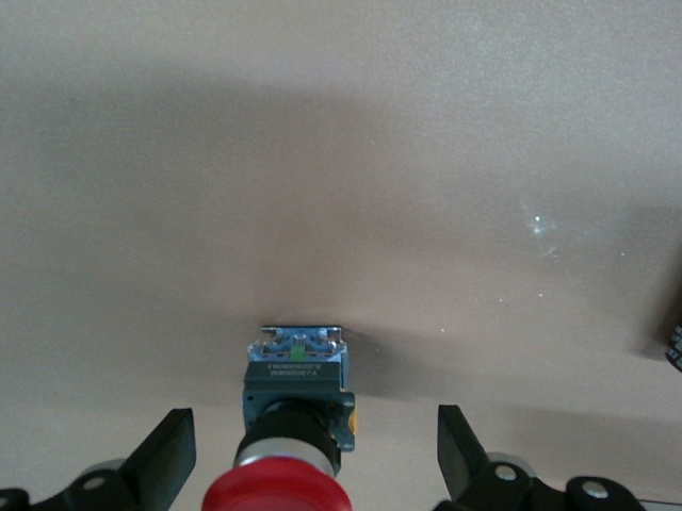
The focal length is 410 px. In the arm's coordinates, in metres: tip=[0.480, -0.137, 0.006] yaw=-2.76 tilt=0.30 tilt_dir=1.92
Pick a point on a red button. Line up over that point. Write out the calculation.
Red button: at (279, 492)
Spot straight below the gripper: (320, 388)
Gap right in the picture ≈ -0.004 m
Gap up in the picture ≈ 0.033 m (measured parallel to the ground, though from here the point appears below the landing spot)
Picture right, in the arm's axes = (cos(yaw), sin(yaw)) = (cos(-2.76), sin(-2.76)) = (-0.928, -0.372)
Picture up, in the arm's axes = (-sin(yaw), cos(yaw)) = (0.372, -0.928)
Move = gap right · picture right + gap up · picture up = -0.004 · (-0.928, -0.372) + 0.033 · (0.372, -0.928) = (0.016, -0.029) m
New position = tip + move = (0.480, -0.137) + (0.016, -0.029) = (0.496, -0.166) m
Length of the move = √(0.016² + (-0.029)²) = 0.033 m
Lined up to begin with (within 0.02 m)? 0.033 ≥ 0.02, so no
